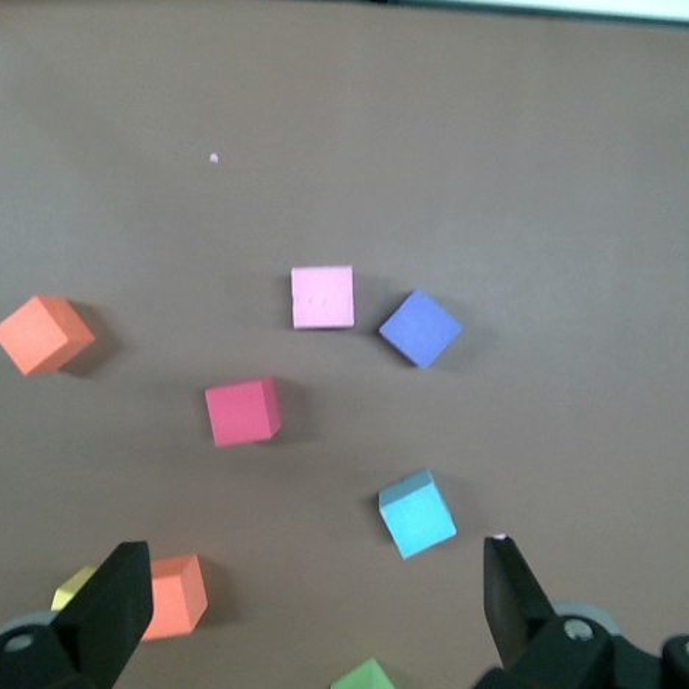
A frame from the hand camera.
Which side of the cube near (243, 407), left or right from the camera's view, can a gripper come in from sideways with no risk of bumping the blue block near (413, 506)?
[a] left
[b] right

[a] left

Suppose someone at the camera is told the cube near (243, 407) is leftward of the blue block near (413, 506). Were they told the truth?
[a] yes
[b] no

[a] yes

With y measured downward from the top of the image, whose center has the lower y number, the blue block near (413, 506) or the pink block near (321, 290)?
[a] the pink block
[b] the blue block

[a] the pink block

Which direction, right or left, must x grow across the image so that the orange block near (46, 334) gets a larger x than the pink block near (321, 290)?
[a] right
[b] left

[b] left

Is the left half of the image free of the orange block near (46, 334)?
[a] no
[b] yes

[a] no

